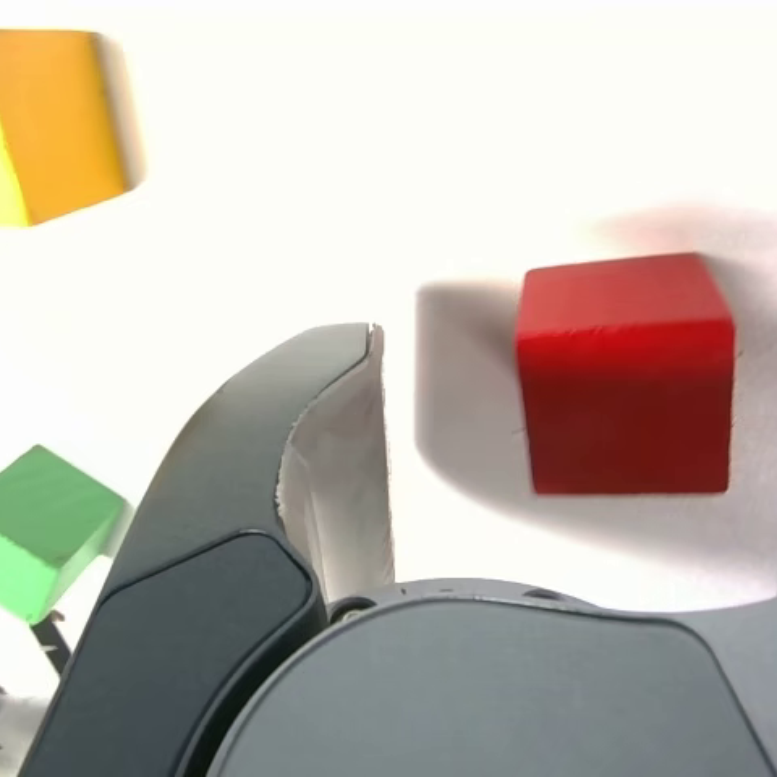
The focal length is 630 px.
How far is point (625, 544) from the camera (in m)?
0.19
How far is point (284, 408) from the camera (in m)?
0.09
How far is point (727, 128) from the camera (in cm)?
13.2
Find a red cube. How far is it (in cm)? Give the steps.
Pixel: (627, 394)
Opposite edges: (518, 374), (734, 374)
Size in pixels = 734 − 518 = 216 px
Real size ≈ 3.9 cm
Distance from the camera = focal length × real size / size in pixels = 630 × 3.9 / 216 = 11.4 cm
